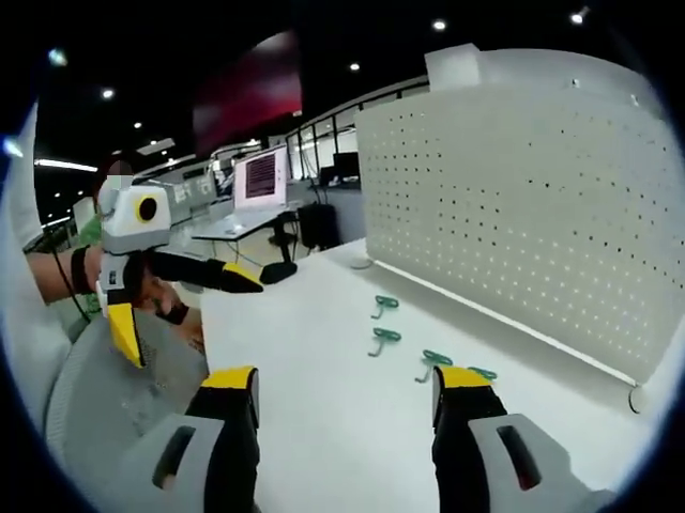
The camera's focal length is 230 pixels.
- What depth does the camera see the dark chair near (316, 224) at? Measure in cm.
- 266.8 centimetres
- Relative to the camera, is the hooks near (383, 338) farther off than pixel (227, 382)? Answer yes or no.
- Yes
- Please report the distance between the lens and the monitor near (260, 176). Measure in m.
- 0.786 metres
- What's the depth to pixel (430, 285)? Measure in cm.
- 43.8 centimetres
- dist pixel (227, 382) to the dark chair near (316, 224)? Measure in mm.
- 2660 millimetres
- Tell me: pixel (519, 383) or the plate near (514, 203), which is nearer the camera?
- Pixel (519, 383)
